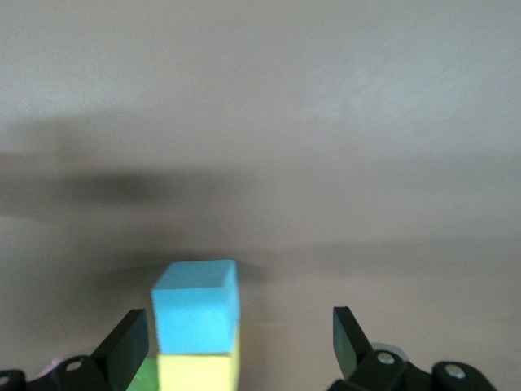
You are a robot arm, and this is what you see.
tool-frame planar gripper move to the yellow block at (183, 372):
left 52 millimeters, down 93 millimeters
the green block at (145, 379) separation from fingertips:
193 millimeters
the light blue block at (196, 303) offset left or right of the gripper:
left 40 millimeters
remaining stroke from the jaw tips to the light blue block at (196, 303):
79 millimeters
TCP to the yellow block at (183, 372) along tool axis:
80 millimeters
